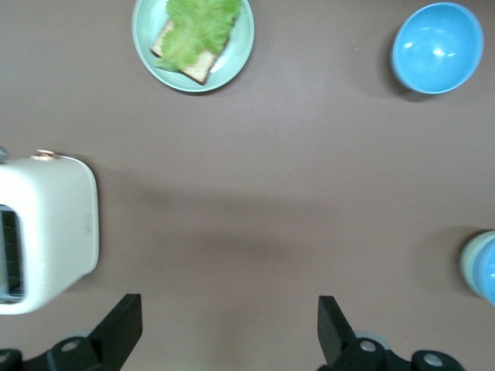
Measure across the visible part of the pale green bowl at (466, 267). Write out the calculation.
Real span ~ 10.6 cm
Opposite edges: (477, 235), (477, 294)
Apparent span = 294 - 235 = 59 px
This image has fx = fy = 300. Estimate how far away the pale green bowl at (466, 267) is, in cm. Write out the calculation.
Distance from the camera = focal length * real span / apparent span = 300 * 10.6 / 59 = 53.9 cm
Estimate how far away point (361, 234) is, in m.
0.568
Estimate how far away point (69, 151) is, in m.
0.554
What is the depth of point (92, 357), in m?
0.097
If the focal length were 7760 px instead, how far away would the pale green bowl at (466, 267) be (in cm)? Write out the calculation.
Distance from the camera = focal length * real span / apparent span = 7760 * 10.6 / 59 = 1394.2 cm
